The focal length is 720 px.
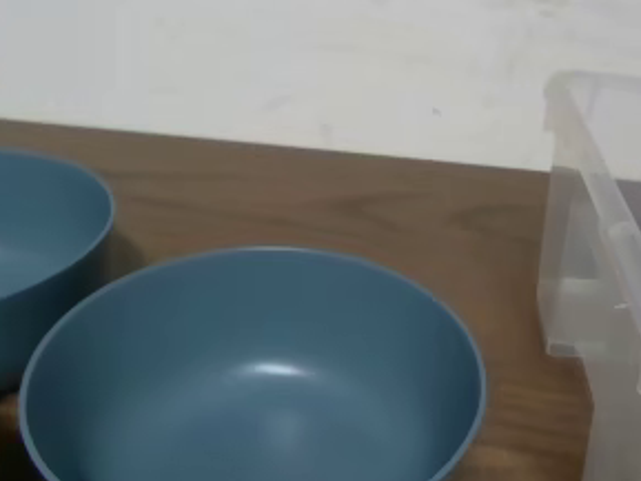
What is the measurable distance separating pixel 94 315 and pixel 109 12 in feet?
1.17

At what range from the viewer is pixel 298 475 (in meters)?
0.31

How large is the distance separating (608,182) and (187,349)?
0.20m

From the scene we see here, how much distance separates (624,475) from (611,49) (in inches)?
15.82

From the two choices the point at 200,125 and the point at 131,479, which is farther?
the point at 200,125

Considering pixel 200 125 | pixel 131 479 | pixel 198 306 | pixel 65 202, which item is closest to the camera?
pixel 131 479

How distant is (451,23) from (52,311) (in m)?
0.37

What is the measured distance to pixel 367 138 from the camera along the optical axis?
23.96 inches

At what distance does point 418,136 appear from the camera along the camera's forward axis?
1.970 feet

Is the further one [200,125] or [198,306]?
[200,125]

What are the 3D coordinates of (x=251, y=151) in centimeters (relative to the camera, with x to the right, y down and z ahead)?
(-5.3, -7.2, 61.0)

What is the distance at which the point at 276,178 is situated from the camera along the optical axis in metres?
0.57

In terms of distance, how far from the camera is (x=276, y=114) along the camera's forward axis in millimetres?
610

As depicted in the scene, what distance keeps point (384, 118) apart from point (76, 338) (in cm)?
36.0

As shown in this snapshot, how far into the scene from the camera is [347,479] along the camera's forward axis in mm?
308

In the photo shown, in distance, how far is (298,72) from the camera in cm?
59.1

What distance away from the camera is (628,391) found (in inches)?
8.73

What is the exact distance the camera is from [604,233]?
0.24m

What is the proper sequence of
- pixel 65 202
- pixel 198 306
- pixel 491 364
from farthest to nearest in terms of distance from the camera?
pixel 65 202
pixel 491 364
pixel 198 306

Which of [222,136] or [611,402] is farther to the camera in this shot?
[222,136]

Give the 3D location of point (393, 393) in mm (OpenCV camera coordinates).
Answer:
(35, 72, 334)

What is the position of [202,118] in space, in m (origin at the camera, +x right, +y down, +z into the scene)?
(-0.093, -0.100, 0.623)

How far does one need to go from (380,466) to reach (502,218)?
266mm
